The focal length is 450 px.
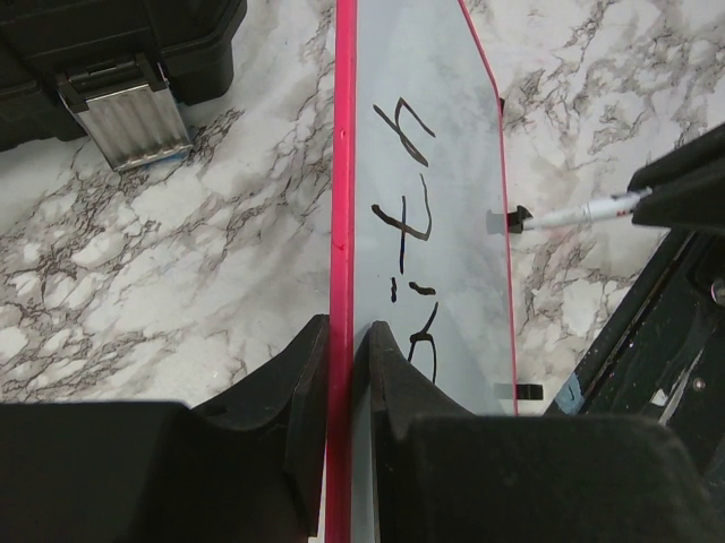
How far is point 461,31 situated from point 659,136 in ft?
0.972

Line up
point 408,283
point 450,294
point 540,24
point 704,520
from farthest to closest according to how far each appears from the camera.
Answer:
point 540,24, point 450,294, point 408,283, point 704,520

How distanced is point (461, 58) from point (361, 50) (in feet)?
0.554

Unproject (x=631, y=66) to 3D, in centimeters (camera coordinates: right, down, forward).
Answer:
(29.0, -23.0, 47.8)

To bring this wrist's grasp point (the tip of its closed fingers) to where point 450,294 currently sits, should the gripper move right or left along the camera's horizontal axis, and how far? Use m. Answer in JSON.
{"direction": "right", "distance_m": 0.050}

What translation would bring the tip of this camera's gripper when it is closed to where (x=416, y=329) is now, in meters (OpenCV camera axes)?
(0.027, 0.003, 0.035)

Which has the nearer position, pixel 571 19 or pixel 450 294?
pixel 450 294

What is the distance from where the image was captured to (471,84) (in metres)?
0.317

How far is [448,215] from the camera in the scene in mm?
237

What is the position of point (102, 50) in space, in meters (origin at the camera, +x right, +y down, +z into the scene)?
(-0.156, -0.134, 0.260)

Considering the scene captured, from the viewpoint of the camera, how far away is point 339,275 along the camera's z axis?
5.37 inches

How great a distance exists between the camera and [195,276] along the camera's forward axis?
1.158 feet

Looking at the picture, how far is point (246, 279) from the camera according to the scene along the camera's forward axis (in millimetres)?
360

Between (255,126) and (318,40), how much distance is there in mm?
108

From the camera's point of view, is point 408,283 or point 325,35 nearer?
point 408,283

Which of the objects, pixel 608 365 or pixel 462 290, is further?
pixel 608 365

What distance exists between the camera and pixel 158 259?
0.350 m

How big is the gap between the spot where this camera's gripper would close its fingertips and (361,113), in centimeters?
7.6

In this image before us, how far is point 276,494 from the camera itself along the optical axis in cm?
6.5

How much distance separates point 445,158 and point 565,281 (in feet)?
0.773

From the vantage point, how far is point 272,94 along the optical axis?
1.292 feet

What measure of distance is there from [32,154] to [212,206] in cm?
14.5

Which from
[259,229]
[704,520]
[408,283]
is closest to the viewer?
[704,520]

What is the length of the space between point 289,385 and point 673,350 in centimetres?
46.0

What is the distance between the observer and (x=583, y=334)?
0.409m

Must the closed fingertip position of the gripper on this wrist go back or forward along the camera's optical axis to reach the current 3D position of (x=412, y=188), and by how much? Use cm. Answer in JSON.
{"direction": "forward", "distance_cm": 4.4}

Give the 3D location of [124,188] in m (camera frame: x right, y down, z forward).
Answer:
(-0.195, -0.072, 0.355)
